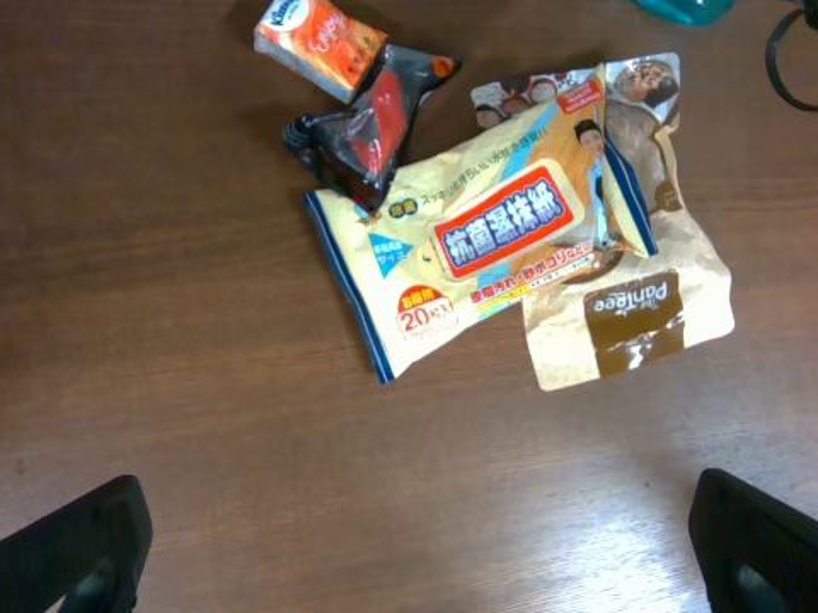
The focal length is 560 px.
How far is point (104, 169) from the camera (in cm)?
35.6
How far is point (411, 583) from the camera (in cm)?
37.7
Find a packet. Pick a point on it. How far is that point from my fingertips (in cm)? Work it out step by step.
Where the fingertips would meet: at (418, 502), depth: about 9.5 cm
Packet: at (481, 232), depth: about 35.8 cm
Forward = object depth - fingertip depth = 35.8 - 9.5 = 26.3 cm
Right of the fingertips: about 3.8 cm
Down from the fingertips: about -8.2 cm
Straight-line distance = sqrt(forward^2 + right^2 + down^2) = sqrt(26.3^2 + 3.8^2 + (-8.2)^2) = 27.8 cm
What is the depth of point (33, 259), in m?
0.343
